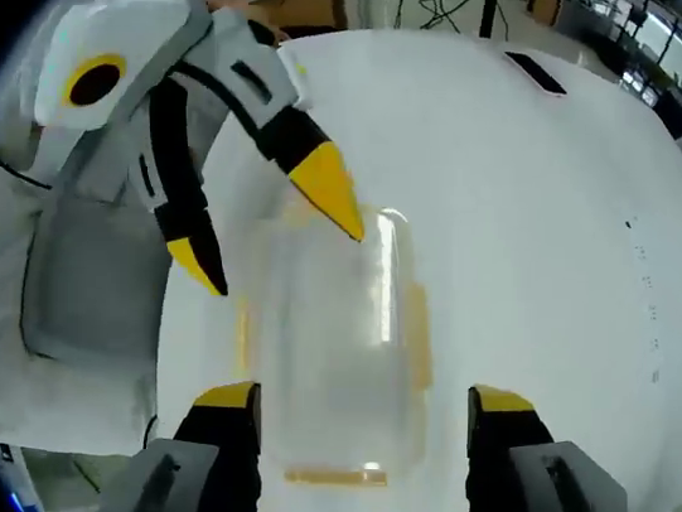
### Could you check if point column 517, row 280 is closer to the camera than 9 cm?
No.

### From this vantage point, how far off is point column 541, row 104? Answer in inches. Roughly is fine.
11 in.

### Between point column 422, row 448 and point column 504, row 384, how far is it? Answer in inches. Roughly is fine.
3 in.

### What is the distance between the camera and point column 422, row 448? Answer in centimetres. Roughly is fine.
17 cm.

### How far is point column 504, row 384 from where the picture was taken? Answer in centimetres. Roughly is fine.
17 cm.

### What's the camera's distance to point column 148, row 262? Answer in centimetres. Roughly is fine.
27 cm.

